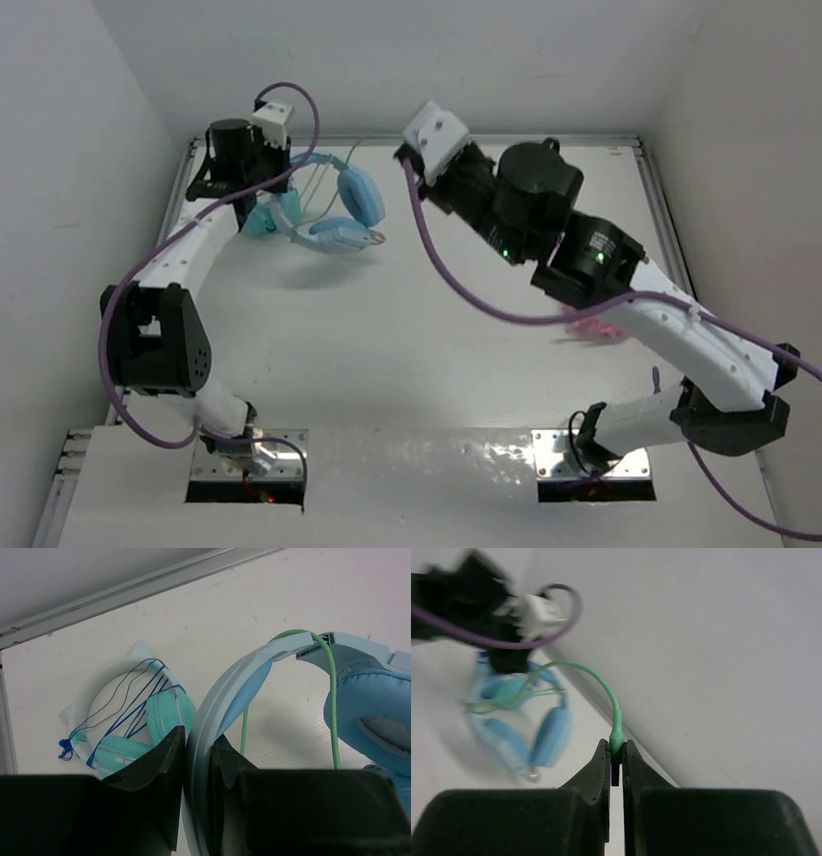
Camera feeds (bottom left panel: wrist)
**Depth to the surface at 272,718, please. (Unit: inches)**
13.7

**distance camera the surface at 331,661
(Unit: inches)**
5.7

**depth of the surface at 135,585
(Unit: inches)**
16.9

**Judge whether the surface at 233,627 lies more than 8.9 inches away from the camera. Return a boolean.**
true

